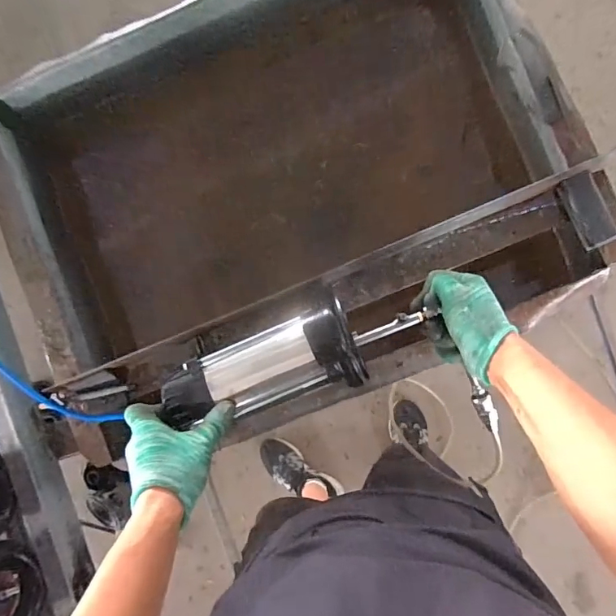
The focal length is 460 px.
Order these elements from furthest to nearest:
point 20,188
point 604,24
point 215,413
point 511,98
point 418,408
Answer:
point 604,24 > point 418,408 > point 20,188 > point 511,98 > point 215,413

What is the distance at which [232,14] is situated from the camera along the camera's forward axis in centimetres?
72.4

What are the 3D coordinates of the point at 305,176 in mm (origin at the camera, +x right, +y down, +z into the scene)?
(-2, -217, 817)

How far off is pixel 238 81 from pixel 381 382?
52.2cm

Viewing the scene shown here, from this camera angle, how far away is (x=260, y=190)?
82.4 centimetres

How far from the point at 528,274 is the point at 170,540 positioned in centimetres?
65.6

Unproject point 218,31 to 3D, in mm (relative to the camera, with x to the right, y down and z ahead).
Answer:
(-129, -397, 734)

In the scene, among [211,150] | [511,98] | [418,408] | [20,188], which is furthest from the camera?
[418,408]

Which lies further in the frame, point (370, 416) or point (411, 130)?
point (370, 416)

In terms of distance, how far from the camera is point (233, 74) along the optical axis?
76.4 cm

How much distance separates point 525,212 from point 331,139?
1.167 ft

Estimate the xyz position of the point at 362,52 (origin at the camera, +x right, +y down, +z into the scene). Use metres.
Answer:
(0.088, -0.392, 0.768)

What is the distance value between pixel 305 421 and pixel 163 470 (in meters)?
1.003

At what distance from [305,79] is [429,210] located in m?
0.290

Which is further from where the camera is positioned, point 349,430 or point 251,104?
point 349,430

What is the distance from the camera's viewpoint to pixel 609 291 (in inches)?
52.51

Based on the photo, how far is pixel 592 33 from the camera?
1512mm

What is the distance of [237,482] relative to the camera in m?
1.392

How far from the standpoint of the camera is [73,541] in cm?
64.0

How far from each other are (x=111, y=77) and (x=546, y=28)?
145.8 centimetres

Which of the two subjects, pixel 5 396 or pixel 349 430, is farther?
pixel 349 430

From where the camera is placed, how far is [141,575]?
370mm

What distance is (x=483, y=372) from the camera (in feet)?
1.504
